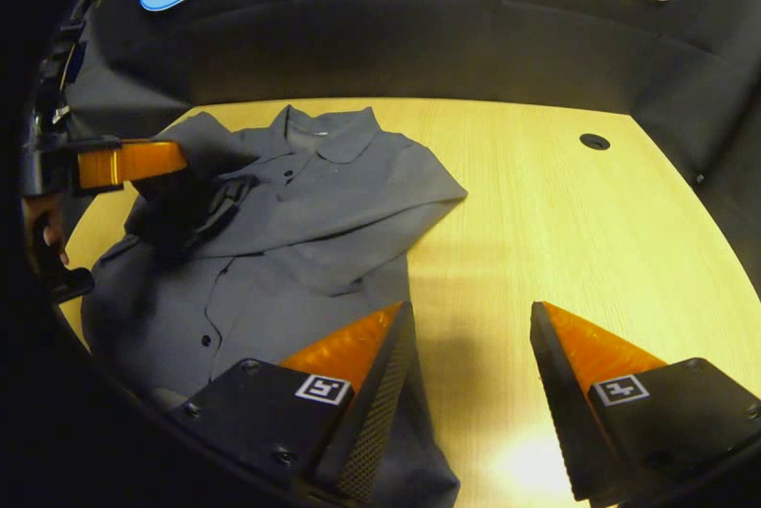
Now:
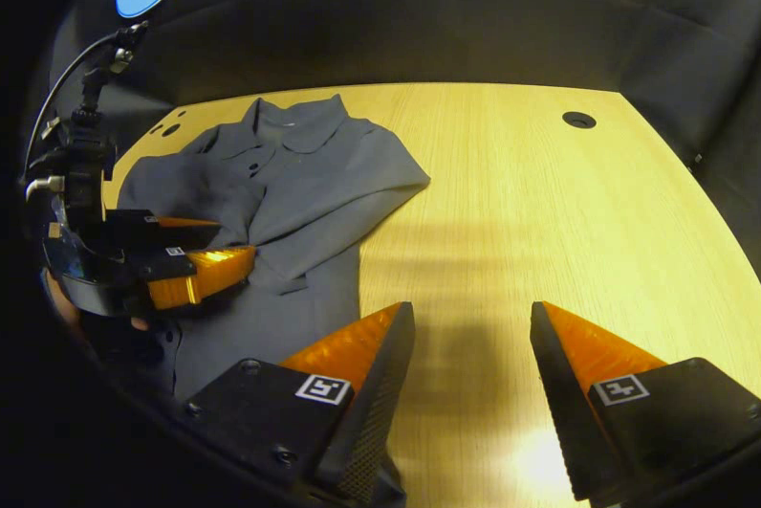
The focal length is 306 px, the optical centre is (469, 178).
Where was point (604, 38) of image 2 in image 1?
[620, 65]
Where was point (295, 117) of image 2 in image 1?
[325, 126]
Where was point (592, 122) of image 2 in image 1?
[606, 144]
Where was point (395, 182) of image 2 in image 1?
[437, 195]
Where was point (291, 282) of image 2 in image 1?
[343, 286]
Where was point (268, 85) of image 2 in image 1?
[291, 92]
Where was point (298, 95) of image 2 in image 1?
[324, 104]
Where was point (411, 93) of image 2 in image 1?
[438, 109]
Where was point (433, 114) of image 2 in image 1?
[461, 131]
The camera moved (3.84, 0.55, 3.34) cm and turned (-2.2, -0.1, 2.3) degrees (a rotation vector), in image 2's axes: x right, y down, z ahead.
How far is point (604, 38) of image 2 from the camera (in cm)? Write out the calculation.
Same point in image 1: (620, 65)
Lens distortion: too large to triangulate
Depth ≈ 45.1 cm
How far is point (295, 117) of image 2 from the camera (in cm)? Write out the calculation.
Same point in image 1: (325, 126)
Lens distortion: too large to triangulate
Depth ≈ 43.7 cm
